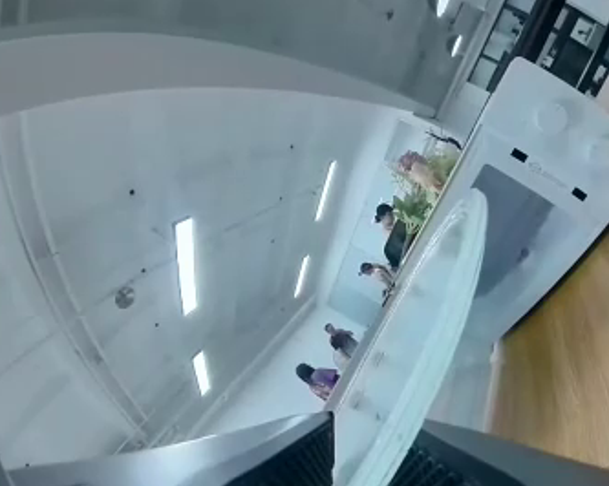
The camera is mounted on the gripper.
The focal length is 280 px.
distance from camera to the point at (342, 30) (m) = 2.98
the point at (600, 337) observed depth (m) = 0.19
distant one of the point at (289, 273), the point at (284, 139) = point at (289, 273)
